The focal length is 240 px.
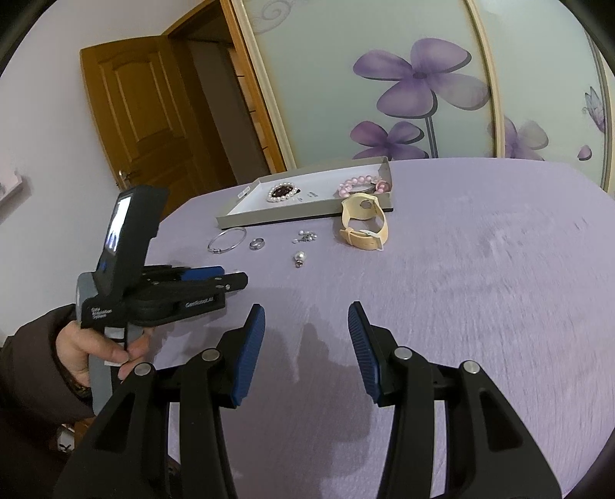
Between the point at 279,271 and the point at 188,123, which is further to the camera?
the point at 188,123

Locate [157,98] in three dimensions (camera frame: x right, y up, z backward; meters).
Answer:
(-1.059, 1.075, -1.176)

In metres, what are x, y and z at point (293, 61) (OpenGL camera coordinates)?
(-0.048, 0.669, -0.646)

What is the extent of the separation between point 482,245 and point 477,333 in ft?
0.37

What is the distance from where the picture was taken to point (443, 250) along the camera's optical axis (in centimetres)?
21.7

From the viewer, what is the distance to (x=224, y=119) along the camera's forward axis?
1.97m

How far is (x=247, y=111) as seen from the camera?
238.4cm

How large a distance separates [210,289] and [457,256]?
22.9 centimetres

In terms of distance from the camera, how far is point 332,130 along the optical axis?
0.78m

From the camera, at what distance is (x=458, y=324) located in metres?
0.15

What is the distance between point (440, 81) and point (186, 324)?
3.002ft

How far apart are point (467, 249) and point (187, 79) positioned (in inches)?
85.20

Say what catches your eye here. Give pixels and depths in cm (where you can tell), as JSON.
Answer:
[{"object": "beige watch", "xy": [363, 225]}, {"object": "wooden door", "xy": [142, 119], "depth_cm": 111.0}, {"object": "grey jewelry tray", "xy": [292, 216], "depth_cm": 35.4}]

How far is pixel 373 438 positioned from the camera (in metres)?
0.10

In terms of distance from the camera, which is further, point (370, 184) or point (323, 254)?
point (370, 184)

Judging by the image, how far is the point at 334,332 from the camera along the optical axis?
0.593 ft

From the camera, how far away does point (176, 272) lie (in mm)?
235

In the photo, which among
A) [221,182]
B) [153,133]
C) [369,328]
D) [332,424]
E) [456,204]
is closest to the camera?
[369,328]
